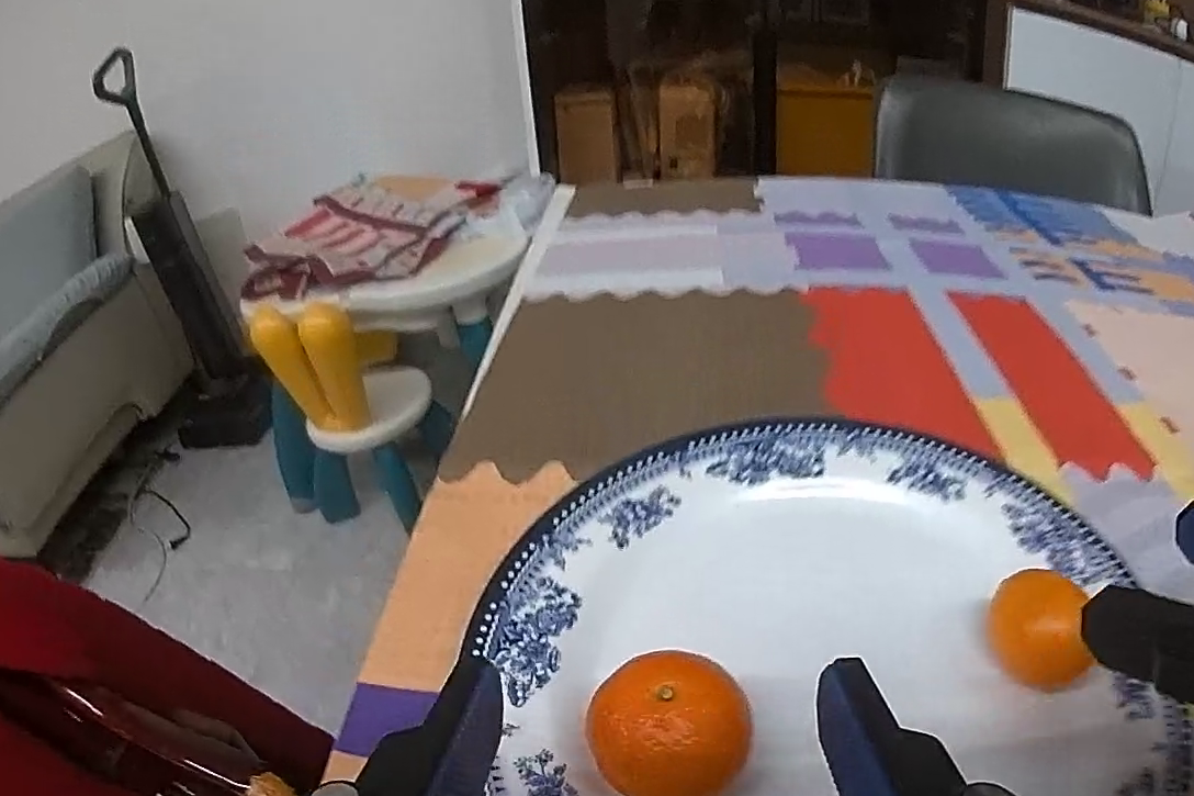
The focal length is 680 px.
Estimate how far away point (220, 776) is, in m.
0.203
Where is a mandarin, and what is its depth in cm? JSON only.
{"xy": [669, 729], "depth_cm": 14.6}
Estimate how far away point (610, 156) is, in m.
1.207
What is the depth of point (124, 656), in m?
0.243
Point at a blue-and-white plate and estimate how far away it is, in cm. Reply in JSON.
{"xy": [777, 509], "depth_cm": 23.8}
